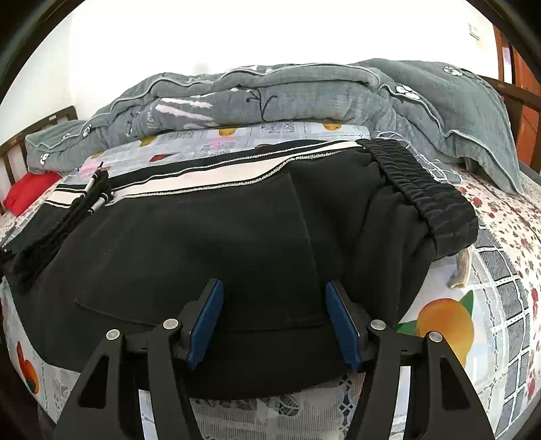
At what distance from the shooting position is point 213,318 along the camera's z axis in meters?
0.092

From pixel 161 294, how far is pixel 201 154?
0.323 meters

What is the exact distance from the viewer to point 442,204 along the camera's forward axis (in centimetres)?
10.1

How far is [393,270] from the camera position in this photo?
9.9 centimetres

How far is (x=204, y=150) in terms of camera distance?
39.2 cm

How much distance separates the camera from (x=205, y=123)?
443mm

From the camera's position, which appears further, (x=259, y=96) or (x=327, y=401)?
(x=259, y=96)

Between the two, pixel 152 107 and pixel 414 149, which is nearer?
pixel 414 149

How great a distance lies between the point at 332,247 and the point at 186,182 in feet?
0.557

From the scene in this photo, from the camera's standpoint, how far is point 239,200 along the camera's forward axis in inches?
6.79

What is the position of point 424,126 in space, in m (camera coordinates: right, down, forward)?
(0.335, -0.232, 0.334)

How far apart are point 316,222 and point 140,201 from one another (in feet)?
0.623

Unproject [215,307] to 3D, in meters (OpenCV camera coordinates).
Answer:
(-0.029, 0.039, 0.097)

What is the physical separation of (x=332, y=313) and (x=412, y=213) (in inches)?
2.95

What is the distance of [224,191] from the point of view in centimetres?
18.8

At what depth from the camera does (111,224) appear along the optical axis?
0.176 meters

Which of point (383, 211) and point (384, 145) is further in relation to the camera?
point (384, 145)

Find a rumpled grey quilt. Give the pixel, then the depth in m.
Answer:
[270,91], 0.388 m
